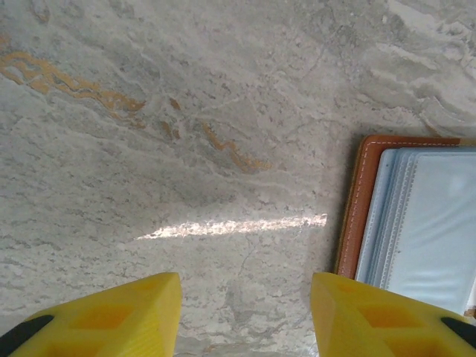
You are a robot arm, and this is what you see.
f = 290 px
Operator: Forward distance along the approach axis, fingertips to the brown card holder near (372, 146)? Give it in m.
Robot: 0.047 meters
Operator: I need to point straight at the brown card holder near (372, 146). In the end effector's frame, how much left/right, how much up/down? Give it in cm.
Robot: 5.3 centimeters right, 3.1 centimeters up
